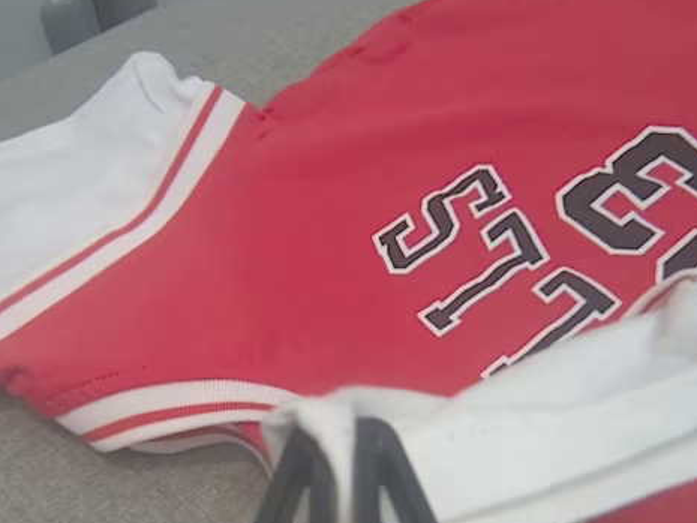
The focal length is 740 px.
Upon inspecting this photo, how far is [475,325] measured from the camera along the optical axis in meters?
0.252

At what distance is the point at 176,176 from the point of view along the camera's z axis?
0.287m

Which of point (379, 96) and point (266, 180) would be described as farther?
point (379, 96)

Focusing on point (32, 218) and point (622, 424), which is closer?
point (622, 424)

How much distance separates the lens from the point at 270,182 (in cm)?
29.1

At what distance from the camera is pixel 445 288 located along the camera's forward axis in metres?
0.263

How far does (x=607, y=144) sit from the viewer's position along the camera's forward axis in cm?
31.4

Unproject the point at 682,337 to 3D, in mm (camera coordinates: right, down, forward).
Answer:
(61, 14, 132)

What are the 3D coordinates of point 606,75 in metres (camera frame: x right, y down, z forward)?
(0.115, -0.082, 0.343)

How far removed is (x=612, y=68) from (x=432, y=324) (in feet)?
0.558

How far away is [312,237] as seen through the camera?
0.276 meters

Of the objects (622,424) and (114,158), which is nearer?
(622,424)

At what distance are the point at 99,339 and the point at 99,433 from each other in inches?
1.28

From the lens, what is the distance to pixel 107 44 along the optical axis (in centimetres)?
40.2

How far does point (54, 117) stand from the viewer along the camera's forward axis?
34.7cm

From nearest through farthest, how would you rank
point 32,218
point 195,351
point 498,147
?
point 195,351 → point 32,218 → point 498,147

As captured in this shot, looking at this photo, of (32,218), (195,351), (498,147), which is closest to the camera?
(195,351)

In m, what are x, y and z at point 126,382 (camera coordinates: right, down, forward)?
(-0.063, 0.035, 0.209)

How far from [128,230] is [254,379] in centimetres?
9.2

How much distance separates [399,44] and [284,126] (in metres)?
0.080

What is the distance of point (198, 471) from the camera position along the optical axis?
0.218 meters

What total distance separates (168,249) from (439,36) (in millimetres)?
174

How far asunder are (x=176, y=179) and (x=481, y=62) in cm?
15.1
